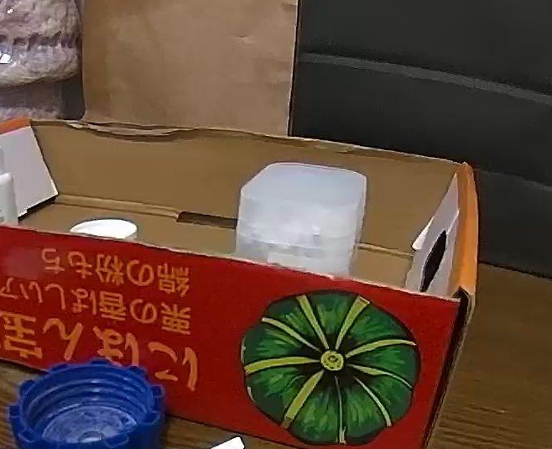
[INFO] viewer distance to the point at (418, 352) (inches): 7.5
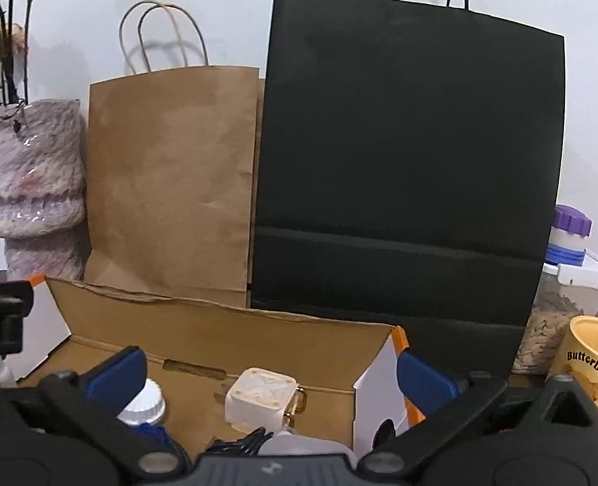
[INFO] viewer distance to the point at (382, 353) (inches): 11.2
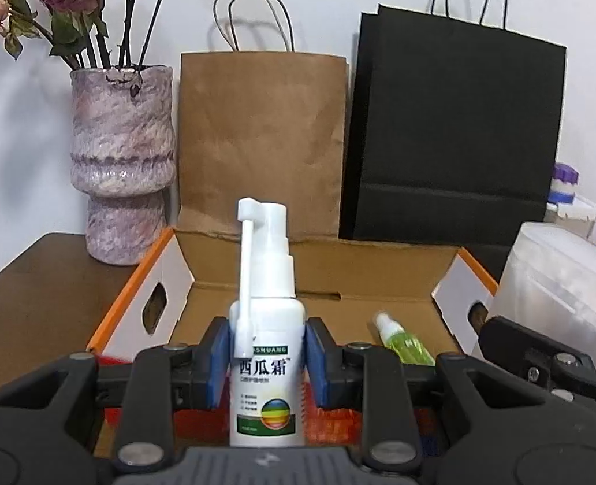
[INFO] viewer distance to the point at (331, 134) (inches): 20.1
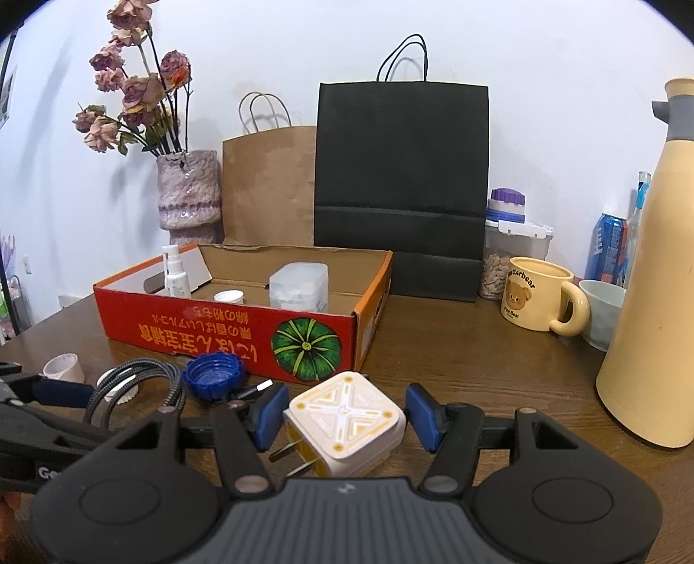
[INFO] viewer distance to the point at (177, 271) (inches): 14.3
